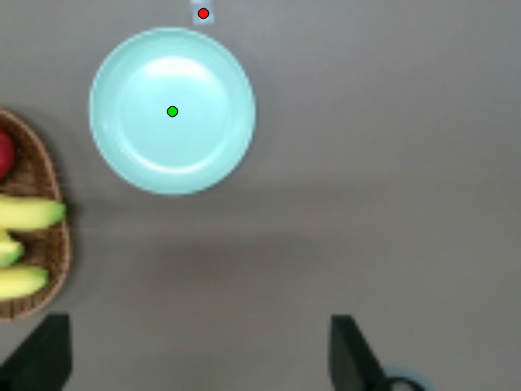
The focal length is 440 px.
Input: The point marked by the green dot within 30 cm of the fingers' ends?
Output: no
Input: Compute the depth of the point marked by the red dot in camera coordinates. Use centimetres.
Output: 52.9 cm
